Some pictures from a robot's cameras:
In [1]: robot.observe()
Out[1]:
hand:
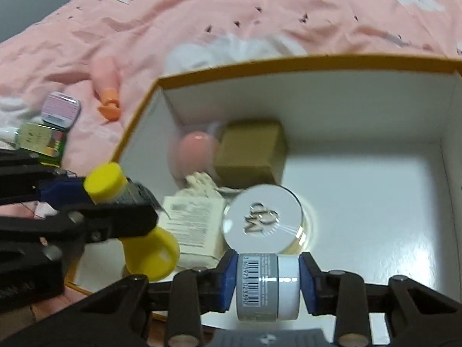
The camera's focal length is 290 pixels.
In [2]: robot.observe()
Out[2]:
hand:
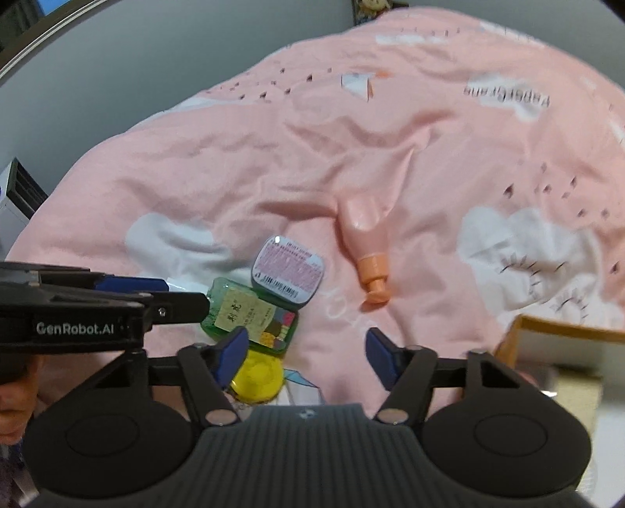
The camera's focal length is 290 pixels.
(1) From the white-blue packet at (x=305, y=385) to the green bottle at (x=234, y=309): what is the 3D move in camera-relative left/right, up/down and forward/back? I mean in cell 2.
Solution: 58 millimetres left / 68 millimetres up / 4 millimetres back.
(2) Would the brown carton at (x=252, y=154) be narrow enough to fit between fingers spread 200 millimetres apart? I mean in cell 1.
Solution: Yes.
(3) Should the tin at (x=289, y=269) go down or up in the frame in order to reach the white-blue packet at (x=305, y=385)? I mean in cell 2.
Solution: Down.
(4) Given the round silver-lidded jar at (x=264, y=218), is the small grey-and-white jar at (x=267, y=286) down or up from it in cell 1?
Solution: Down.
